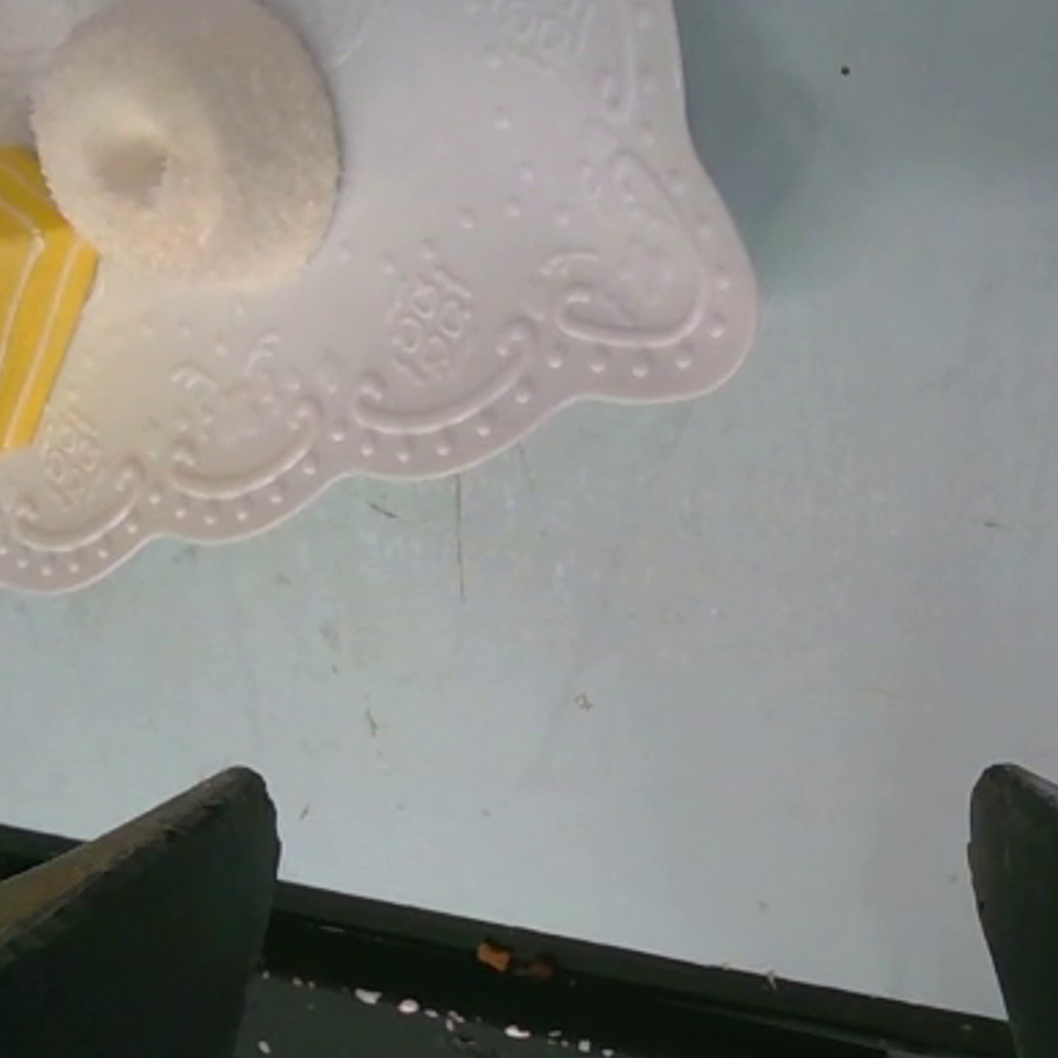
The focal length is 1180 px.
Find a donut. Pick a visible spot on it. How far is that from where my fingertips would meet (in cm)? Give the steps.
Where the fingertips would meet: pixel (615, 788), depth ≈ 14.9 cm
Donut: pixel (179, 97), depth ≈ 20.9 cm
Ahead = object depth − fingertip depth = 20.9 − 14.9 = 6.0 cm
Right of the fingertips ≈ -7.8 cm
Down from the fingertips ≈ -11.6 cm
Distance = √(ahead² + right² + down²) = √(6.0² + (-7.8)² + (-11.6)²) = 15.2 cm
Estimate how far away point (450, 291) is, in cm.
23.5
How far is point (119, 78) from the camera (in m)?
0.210
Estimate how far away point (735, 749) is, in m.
0.270
